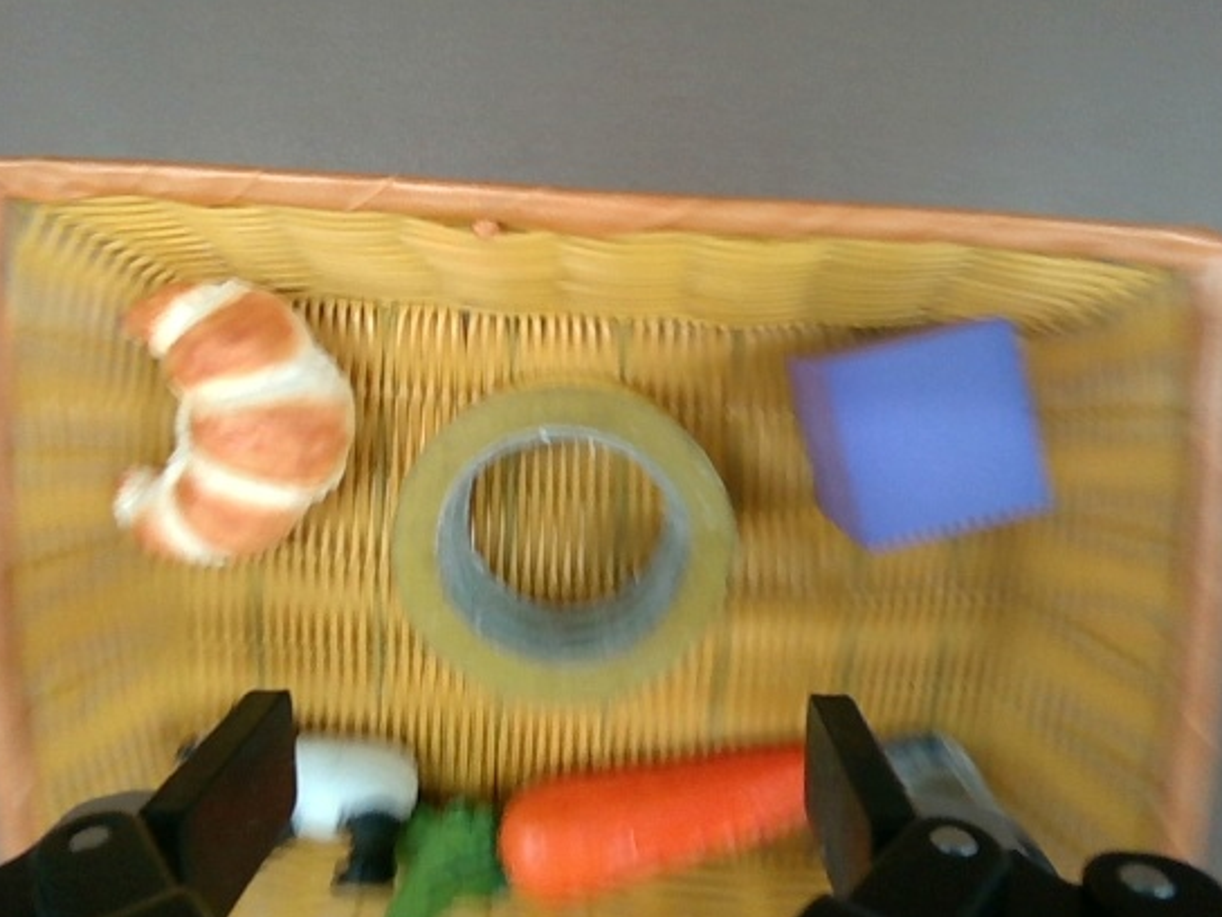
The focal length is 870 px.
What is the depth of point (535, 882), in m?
0.32
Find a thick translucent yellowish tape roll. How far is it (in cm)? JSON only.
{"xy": [531, 648], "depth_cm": 30.1}
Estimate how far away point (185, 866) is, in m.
0.11
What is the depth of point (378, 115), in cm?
32.2
